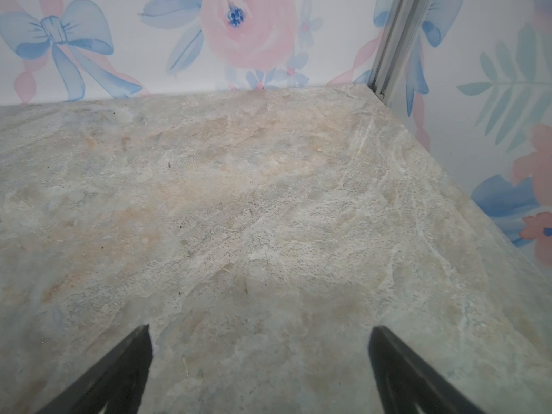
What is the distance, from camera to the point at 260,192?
0.241m

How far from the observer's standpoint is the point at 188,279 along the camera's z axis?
18.0cm

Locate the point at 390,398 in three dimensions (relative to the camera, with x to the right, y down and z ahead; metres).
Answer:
(0.042, 0.066, 0.089)

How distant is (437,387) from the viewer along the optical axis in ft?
0.230

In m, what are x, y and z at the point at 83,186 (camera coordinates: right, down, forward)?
(-0.204, -0.021, 0.233)

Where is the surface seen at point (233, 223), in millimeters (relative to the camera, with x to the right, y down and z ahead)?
(-41, 14, 215)

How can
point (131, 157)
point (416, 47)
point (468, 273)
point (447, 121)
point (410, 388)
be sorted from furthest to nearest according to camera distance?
point (416, 47) > point (447, 121) > point (131, 157) > point (468, 273) > point (410, 388)

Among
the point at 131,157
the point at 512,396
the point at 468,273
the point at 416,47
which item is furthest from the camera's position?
the point at 416,47

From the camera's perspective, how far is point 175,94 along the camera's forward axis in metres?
0.395

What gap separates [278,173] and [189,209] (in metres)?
0.101

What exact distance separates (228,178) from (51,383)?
195 mm

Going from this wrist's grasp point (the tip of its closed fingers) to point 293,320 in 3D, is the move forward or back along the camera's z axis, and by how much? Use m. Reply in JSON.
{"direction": "forward", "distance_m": 0.072}

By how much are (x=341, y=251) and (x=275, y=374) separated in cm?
10.2

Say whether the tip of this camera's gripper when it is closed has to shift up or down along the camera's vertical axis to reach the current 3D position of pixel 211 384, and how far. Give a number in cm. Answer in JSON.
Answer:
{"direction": "down", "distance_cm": 5.2}

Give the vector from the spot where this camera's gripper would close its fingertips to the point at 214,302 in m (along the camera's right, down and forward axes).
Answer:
(-0.039, 0.016, 0.076)

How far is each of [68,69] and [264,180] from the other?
1.192 feet

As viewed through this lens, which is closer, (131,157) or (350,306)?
(350,306)

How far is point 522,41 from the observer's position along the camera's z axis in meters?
0.250

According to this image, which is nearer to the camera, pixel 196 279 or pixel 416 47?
pixel 196 279

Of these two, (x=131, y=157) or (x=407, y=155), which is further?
(x=407, y=155)

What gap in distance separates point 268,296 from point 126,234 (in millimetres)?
137

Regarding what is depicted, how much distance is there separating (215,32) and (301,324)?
1.288 ft

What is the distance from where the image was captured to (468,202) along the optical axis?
247 mm

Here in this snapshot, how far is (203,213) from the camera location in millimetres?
221

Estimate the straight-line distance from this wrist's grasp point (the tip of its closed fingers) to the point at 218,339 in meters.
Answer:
0.077

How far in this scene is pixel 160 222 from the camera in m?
0.211

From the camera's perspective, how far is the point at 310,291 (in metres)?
0.181
